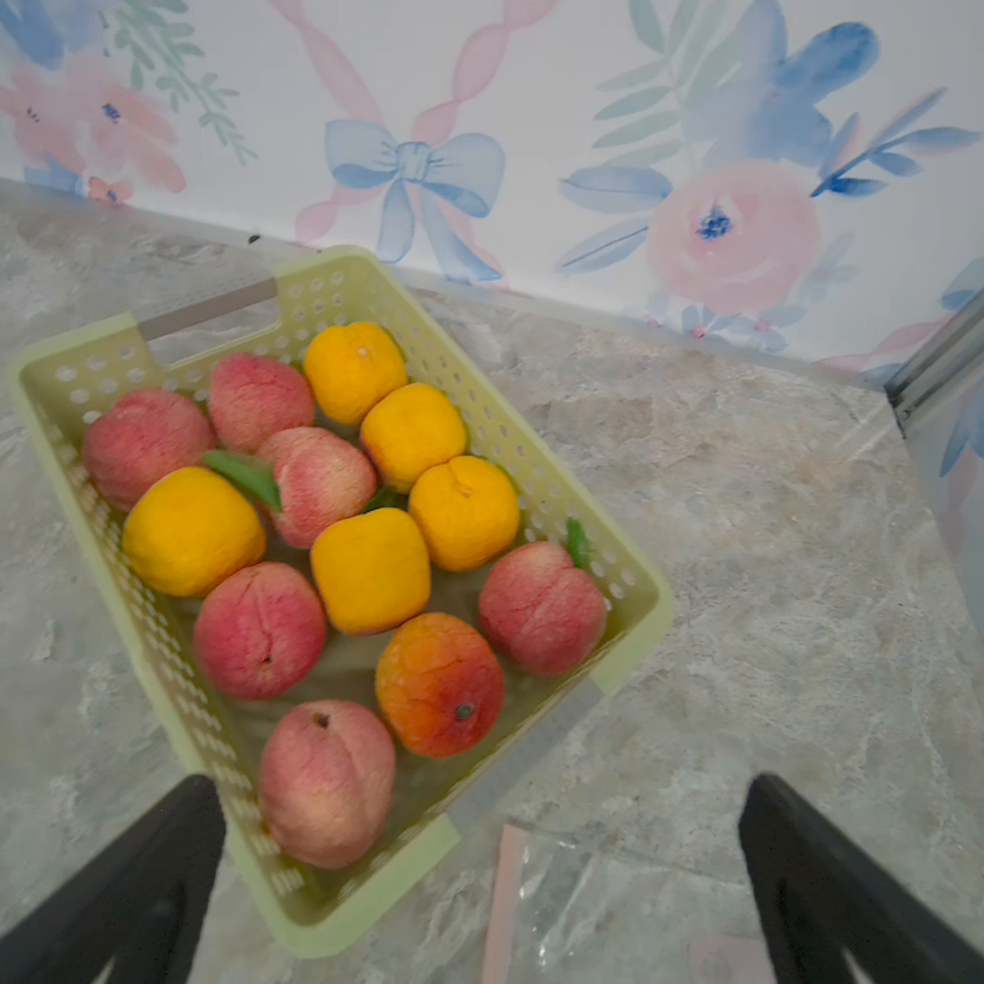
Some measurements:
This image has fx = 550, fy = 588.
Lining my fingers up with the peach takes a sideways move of seven centimetres to the left.
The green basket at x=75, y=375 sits thirty-two centimetres from the gripper's fingertips.
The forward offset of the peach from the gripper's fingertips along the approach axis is nine centimetres.
